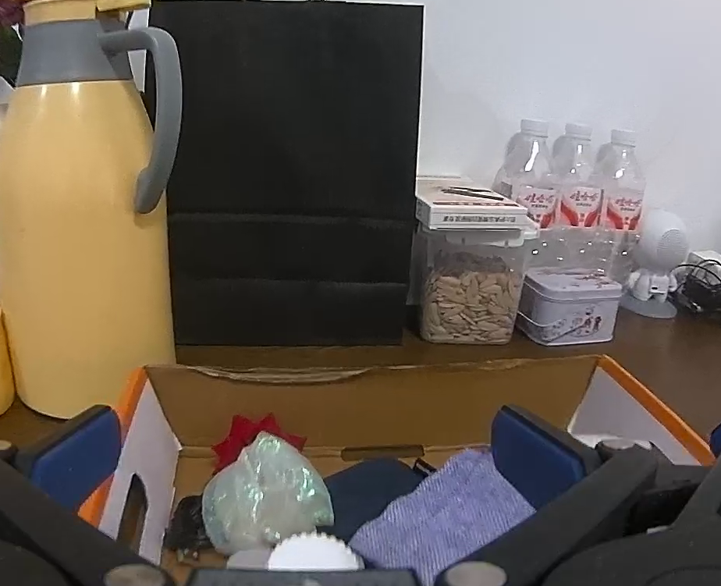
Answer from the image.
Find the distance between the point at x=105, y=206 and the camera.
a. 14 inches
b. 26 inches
a
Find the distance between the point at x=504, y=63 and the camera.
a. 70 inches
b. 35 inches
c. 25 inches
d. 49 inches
c
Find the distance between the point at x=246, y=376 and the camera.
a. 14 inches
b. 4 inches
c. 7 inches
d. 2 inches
a
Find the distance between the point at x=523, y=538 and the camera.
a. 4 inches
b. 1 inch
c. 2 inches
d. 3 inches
d
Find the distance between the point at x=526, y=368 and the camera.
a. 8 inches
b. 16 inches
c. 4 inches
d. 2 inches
b
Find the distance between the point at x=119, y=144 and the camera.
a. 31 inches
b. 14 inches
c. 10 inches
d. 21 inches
b
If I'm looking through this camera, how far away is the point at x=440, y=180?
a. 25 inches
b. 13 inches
a
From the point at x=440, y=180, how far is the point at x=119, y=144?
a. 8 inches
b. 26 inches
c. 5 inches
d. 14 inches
d
